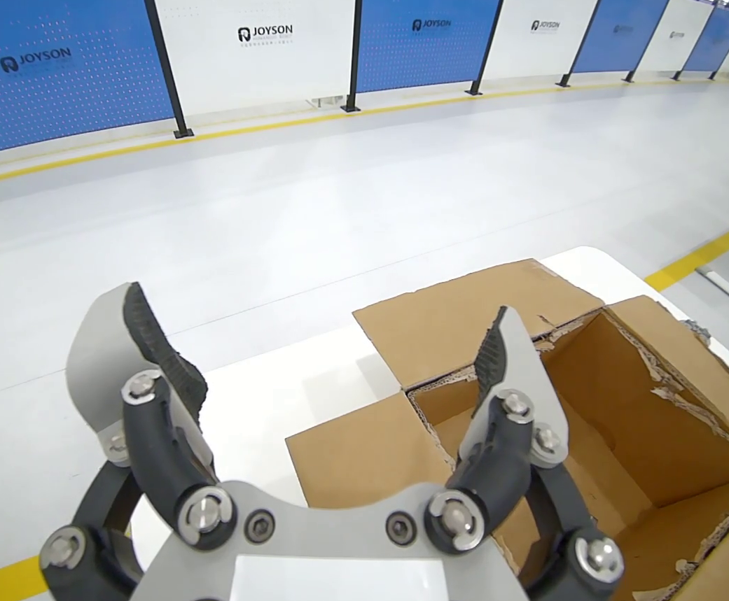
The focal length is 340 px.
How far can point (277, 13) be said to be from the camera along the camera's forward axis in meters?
2.075

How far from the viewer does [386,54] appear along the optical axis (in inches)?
104.21

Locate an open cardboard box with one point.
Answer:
[675, 406]

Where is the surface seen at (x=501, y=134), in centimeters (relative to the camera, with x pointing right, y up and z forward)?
(111.3, 135.4, 278.5)

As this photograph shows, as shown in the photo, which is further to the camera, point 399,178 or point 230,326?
point 399,178

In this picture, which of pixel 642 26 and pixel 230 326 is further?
pixel 642 26

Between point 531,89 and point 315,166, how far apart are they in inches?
118.63

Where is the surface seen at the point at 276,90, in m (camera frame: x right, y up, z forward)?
(-0.665, 1.603, 2.420)

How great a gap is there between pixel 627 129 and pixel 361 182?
9.475ft

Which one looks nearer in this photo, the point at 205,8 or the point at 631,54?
the point at 205,8

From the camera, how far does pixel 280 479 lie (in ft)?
1.352

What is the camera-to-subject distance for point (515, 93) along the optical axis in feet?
11.777

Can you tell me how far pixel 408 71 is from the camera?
9.319 ft

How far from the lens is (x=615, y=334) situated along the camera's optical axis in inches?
17.09

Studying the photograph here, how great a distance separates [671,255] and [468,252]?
1.225 metres

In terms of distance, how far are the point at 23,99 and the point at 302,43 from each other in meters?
1.845

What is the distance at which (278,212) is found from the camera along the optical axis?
5.893 ft

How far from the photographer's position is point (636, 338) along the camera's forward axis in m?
0.419
